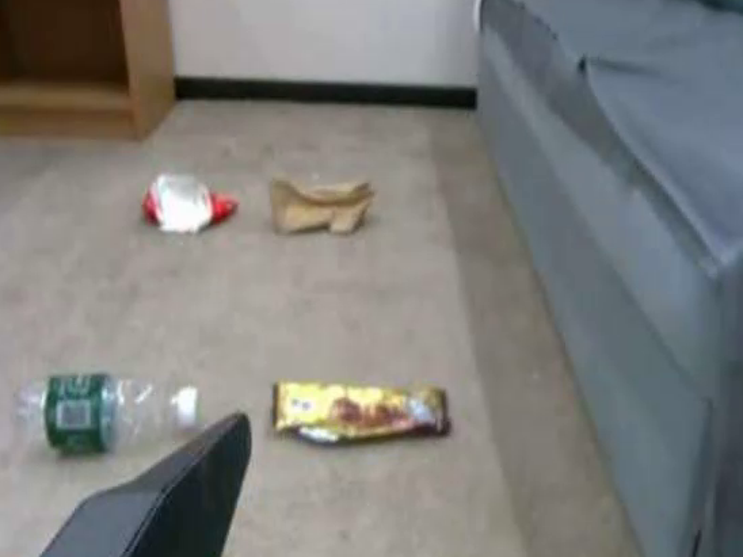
The width across the yellow-brown snack wrapper at 361,412 works out to 2.5 inches.
Between the red-and-white wrapper at 182,202 and the yellow-brown snack wrapper at 361,412, the greater distance from the camera belongs to the red-and-white wrapper.
Along its longest axis, the yellow-brown snack wrapper at 361,412 measures 7.9 inches.
The crumpled tan paper bag is at a depth of 47.0 inches.
